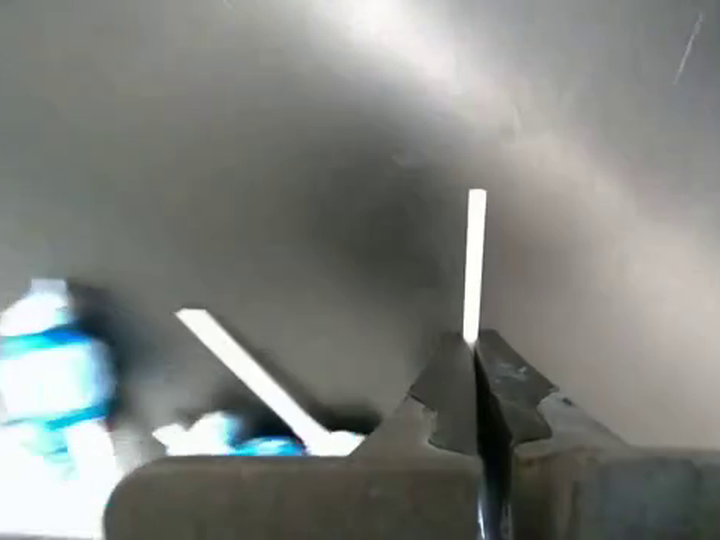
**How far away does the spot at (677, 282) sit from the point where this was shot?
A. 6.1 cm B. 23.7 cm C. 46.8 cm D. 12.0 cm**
D.

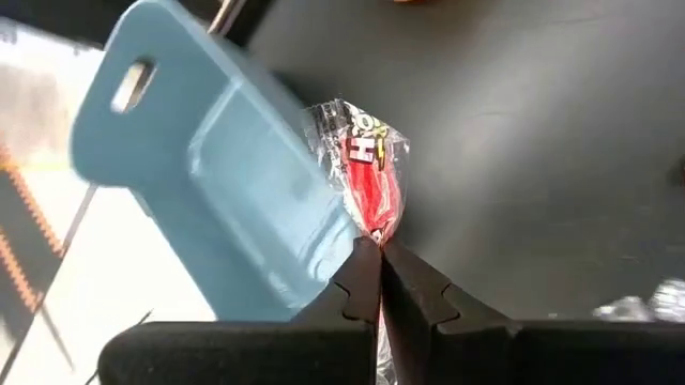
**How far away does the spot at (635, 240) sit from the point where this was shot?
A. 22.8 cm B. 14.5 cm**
A.

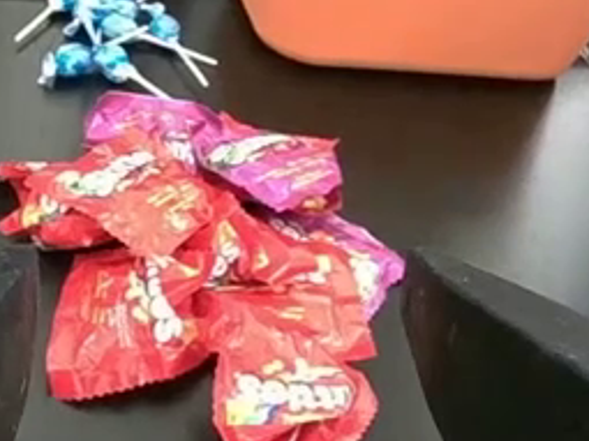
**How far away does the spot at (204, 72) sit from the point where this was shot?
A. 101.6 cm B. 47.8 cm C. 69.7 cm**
B.

